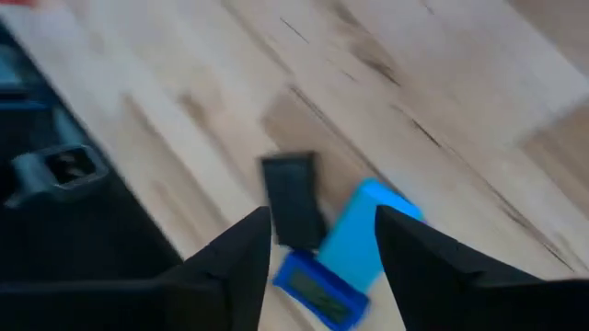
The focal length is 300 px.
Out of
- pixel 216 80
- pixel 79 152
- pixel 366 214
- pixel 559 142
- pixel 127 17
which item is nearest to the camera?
pixel 559 142

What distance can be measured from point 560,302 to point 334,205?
5.80 inches

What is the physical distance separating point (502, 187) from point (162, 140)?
9.78 inches

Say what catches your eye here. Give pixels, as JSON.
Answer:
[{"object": "light blue block", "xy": [369, 233]}]

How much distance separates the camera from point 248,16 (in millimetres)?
177

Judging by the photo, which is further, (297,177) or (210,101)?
(210,101)

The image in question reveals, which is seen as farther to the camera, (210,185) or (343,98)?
(210,185)

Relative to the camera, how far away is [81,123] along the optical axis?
32.4 cm

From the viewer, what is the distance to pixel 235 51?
7.48 inches

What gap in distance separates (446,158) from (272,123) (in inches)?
4.08

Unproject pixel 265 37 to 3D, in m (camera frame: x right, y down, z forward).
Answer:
(-0.021, -0.076, 0.175)

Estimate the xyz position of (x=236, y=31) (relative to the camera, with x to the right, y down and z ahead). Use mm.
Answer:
(-40, -83, 185)

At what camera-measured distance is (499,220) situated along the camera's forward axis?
5.53 inches

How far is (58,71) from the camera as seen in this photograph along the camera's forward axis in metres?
0.315

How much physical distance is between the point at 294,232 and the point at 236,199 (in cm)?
6.4

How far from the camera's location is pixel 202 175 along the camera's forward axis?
0.805 feet

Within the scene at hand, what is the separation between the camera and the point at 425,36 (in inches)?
5.24

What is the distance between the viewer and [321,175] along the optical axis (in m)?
0.185
